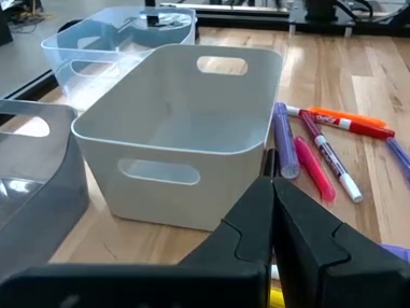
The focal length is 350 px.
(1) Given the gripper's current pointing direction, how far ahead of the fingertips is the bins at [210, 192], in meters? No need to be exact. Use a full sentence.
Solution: Looking down the gripper's axis, the fingertips are behind the bins at [210, 192] by 0.13 m.
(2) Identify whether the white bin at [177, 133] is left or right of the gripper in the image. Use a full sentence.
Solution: Measured against the claw, the white bin at [177, 133] lies left.
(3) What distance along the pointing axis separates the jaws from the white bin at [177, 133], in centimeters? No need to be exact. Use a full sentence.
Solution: Projected onto the approach axis, the distance from the fingertips to the white bin at [177, 133] comes to 29 cm.
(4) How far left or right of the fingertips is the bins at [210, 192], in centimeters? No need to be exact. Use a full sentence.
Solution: The lateral move that lines the hand up with the bins at [210, 192] is 4 cm to the left.
